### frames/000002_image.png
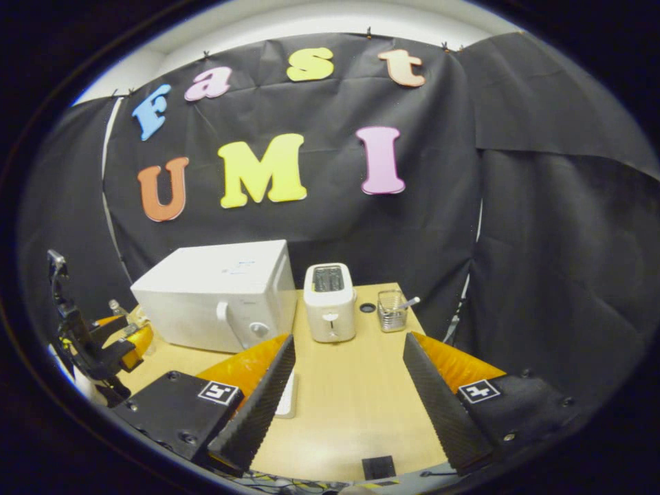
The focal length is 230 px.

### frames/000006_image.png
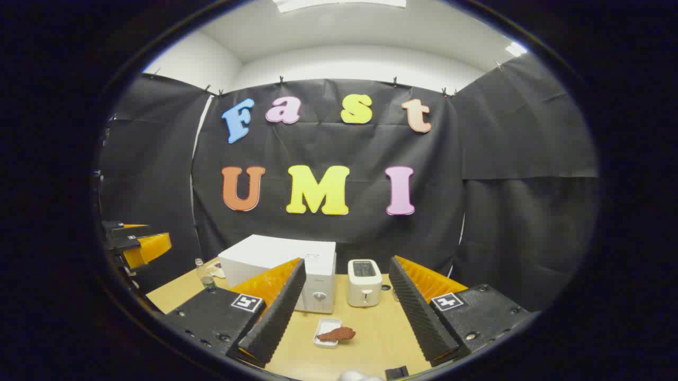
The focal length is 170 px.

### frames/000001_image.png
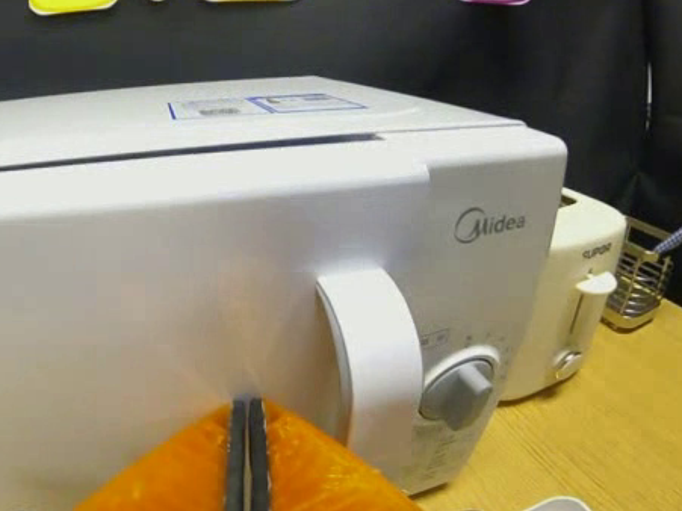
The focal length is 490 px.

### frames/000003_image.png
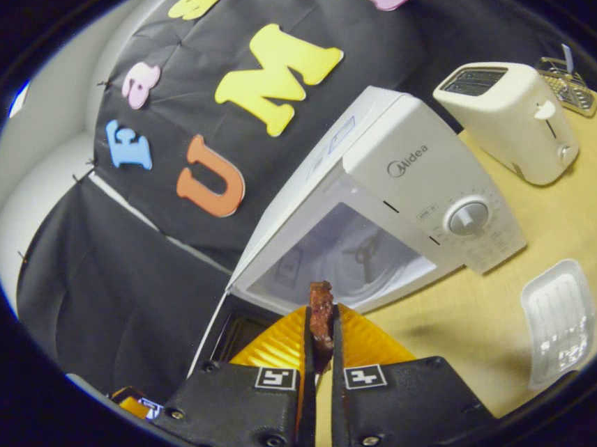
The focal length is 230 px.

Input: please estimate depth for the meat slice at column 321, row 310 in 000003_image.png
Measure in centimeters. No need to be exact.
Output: 12 centimeters
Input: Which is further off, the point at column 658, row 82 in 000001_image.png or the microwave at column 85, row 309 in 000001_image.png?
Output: The point at column 658, row 82 in 000001_image.png
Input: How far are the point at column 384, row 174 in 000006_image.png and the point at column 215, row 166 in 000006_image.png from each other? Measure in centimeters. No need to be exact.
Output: 110 centimeters
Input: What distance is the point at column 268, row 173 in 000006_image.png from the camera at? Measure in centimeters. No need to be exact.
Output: 93 centimeters
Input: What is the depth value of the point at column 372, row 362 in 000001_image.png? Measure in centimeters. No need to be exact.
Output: 13 centimeters
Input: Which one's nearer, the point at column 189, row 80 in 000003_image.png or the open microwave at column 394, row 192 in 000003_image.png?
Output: The open microwave at column 394, row 192 in 000003_image.png
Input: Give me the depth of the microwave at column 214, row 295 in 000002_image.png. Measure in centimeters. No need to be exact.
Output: 42 centimeters
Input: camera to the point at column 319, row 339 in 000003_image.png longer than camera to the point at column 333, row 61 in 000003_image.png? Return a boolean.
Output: False
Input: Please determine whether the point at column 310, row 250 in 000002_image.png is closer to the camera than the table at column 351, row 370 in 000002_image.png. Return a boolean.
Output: False
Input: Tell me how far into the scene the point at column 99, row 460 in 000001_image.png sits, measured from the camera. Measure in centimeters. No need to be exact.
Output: 14 centimeters
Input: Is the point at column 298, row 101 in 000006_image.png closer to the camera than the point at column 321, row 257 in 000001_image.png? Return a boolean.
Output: False
